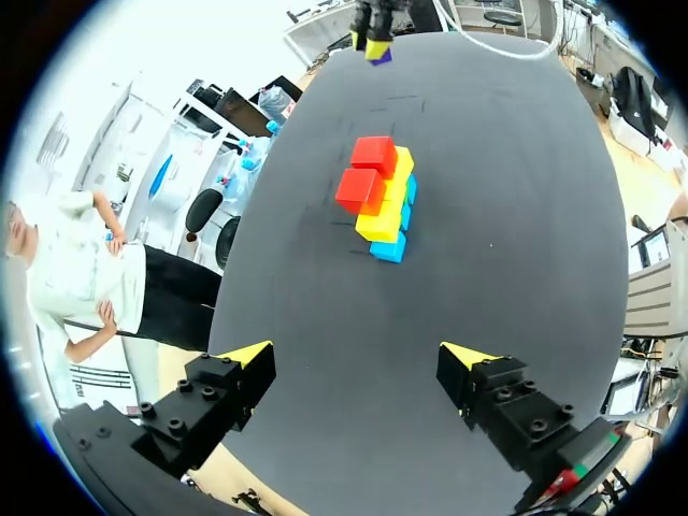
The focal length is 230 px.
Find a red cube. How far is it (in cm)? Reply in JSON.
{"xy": [359, 194], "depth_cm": 17.1}
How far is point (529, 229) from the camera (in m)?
0.20
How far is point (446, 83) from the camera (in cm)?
29.7
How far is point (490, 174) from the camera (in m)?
0.24
